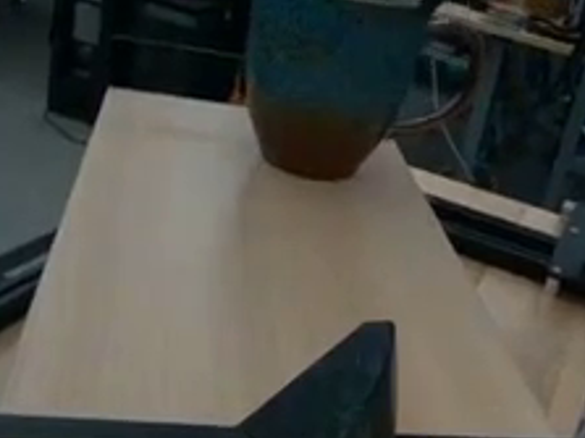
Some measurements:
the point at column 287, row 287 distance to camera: 38 centimeters
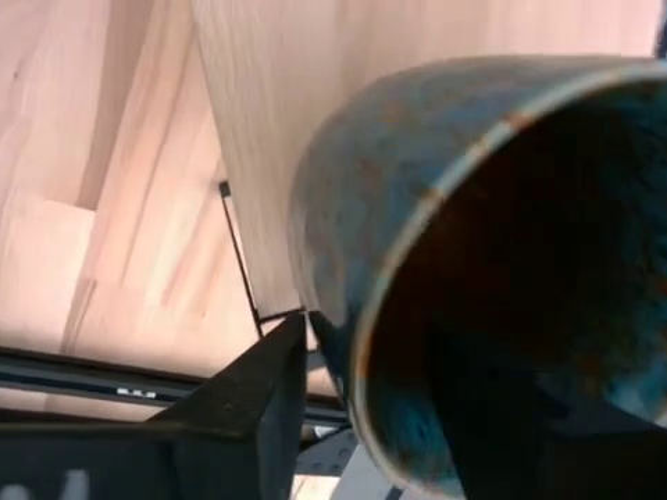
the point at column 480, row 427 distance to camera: 8 centimeters
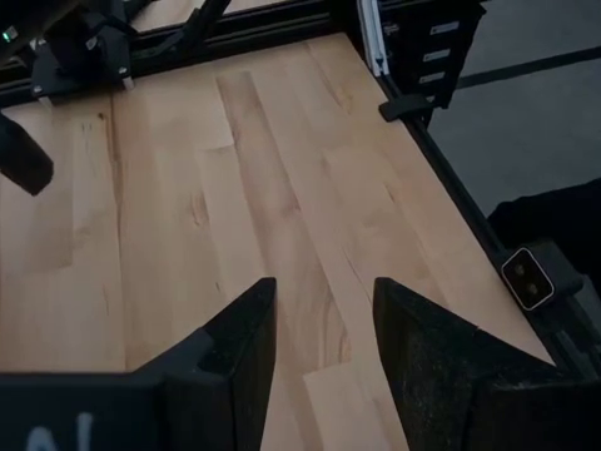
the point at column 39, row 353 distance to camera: 34 centimeters
